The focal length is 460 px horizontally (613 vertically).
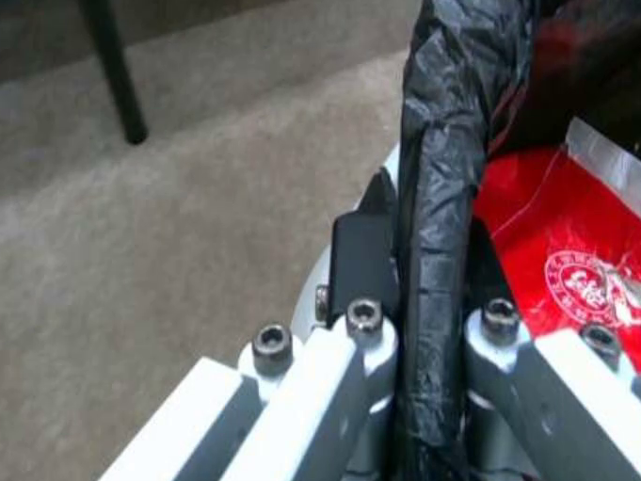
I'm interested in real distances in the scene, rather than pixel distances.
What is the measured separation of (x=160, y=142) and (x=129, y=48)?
0.124 metres

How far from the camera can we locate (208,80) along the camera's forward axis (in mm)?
587

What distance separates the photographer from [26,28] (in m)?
0.591

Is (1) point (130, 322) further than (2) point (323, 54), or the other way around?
(2) point (323, 54)

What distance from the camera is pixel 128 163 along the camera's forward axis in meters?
0.531

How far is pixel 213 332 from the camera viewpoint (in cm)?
46.7

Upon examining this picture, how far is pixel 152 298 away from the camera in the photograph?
1.556ft

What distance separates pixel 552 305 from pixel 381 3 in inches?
22.19

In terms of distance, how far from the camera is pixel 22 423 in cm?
42.5

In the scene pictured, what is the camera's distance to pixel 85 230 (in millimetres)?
496

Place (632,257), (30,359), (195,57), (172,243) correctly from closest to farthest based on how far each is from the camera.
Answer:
(632,257), (30,359), (172,243), (195,57)

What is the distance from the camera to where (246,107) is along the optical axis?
57.6 centimetres

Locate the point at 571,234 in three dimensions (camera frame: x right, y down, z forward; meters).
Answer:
(0.116, -0.002, 0.203)

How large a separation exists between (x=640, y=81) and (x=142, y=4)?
1.992ft

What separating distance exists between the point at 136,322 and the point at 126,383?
1.77 inches

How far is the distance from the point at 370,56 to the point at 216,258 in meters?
0.302

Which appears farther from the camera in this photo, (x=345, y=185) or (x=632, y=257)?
(x=345, y=185)

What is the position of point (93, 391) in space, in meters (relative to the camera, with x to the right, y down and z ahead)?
(-0.203, 0.101, 0.438)

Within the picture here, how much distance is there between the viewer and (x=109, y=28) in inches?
17.38

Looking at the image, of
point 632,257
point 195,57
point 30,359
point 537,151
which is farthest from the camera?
point 195,57

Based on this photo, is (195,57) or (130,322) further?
(195,57)

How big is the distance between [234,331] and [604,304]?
13.78 inches

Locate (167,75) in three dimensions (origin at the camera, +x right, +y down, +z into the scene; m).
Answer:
(-0.189, -0.154, 0.583)
